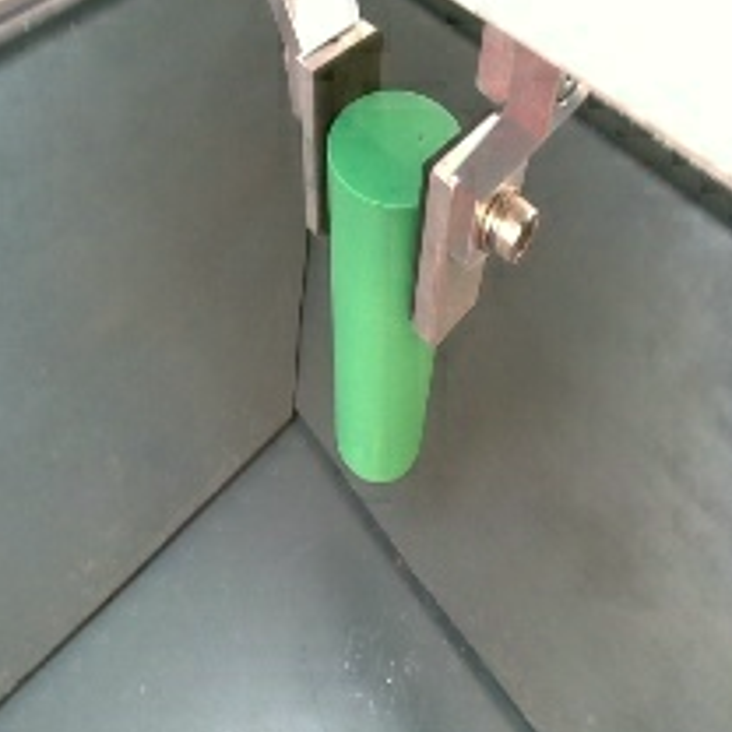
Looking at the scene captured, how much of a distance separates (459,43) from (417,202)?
0.216 metres

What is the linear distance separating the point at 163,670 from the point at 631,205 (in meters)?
0.305

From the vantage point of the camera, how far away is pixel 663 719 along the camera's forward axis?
0.835 ft

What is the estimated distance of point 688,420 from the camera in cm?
25.1

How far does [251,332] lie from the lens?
0.344 m

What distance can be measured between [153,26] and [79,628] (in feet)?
0.850

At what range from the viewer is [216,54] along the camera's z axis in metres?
0.319

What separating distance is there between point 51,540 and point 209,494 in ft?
0.289

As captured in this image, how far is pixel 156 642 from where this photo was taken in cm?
30.9

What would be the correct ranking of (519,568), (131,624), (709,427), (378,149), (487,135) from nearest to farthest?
(487,135) → (378,149) → (709,427) → (519,568) → (131,624)

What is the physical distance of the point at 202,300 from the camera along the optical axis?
326 millimetres

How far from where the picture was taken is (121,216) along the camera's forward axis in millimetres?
300

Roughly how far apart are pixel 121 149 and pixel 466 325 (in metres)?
0.203

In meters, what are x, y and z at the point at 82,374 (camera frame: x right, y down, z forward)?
(-0.155, 0.004, 0.296)

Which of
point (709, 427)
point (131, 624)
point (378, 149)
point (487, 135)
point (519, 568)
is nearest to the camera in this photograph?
point (487, 135)

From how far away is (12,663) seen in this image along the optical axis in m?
0.289

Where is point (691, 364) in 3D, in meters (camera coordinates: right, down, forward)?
(0.147, -0.001, 0.251)

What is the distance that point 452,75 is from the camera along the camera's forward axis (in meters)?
0.317

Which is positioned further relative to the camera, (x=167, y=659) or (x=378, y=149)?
(x=167, y=659)

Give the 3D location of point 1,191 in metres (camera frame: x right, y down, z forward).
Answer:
(-0.184, -0.066, 0.271)

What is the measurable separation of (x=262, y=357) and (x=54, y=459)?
12.5cm

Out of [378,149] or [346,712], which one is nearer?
[378,149]

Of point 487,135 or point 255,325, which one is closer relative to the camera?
point 487,135
